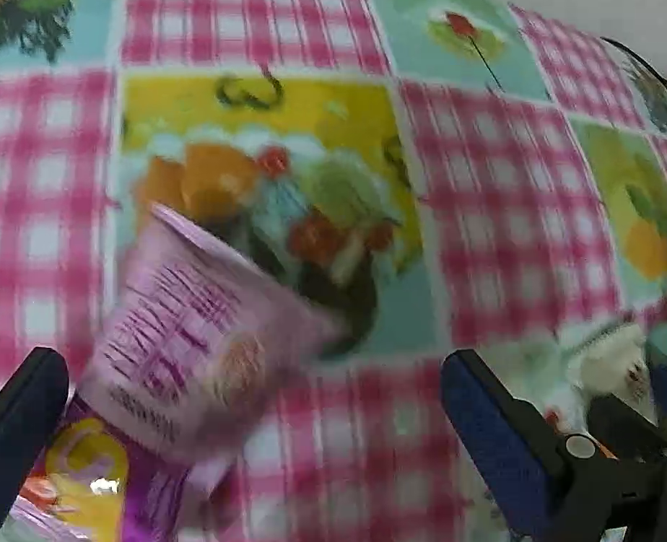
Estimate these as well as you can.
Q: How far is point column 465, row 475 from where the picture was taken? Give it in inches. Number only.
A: 6.1
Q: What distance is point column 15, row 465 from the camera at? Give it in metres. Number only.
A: 0.067
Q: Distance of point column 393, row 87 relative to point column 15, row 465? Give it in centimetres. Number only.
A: 19.6
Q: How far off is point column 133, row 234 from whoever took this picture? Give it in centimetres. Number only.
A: 13.6
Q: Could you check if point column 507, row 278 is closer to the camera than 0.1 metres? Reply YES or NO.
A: NO.
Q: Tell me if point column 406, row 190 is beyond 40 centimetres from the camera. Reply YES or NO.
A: NO.
